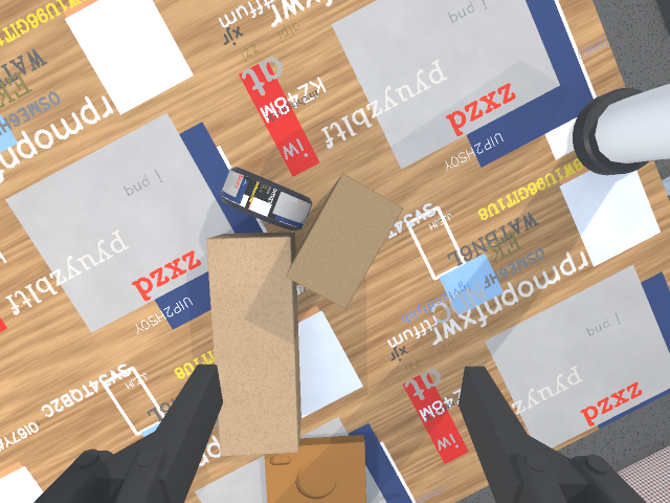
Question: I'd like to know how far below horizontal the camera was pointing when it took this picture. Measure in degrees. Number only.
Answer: 82

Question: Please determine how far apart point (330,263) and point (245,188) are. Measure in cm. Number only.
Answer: 11

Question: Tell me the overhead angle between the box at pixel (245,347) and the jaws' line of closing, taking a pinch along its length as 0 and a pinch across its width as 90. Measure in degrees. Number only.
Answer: 89

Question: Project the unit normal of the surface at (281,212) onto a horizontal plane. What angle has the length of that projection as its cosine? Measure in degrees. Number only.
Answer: 61

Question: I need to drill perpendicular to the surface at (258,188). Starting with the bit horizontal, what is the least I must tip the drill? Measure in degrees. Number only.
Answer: 83

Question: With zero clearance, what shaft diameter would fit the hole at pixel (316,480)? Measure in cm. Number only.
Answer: 5

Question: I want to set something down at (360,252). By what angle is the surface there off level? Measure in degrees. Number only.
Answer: 0

